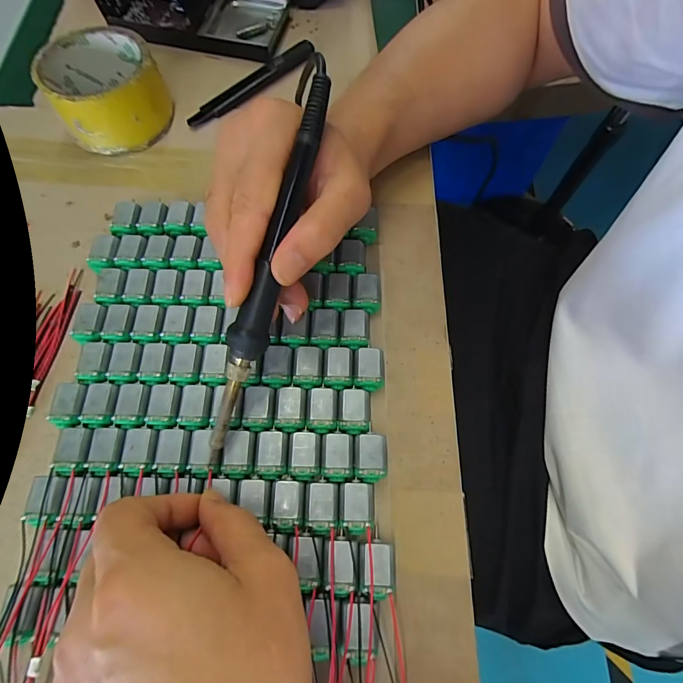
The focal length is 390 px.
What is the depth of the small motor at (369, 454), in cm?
23.1
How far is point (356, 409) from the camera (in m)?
0.232
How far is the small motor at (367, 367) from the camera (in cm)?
24.8
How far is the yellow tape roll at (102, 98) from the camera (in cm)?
31.2
